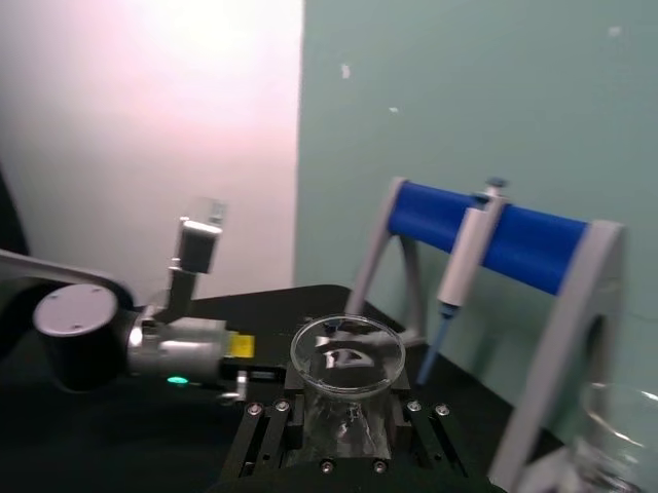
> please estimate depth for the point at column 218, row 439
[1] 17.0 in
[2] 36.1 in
[1]
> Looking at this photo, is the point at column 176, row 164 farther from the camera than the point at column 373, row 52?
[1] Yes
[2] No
[1]
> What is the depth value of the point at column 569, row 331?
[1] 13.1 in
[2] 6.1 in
[1]
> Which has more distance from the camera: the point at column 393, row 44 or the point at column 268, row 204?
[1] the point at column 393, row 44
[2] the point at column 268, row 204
[2]
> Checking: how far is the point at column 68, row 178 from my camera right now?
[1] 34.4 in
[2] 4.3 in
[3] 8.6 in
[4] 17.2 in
[1]
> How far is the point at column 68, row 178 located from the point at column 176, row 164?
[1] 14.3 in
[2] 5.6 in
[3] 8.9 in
[3]
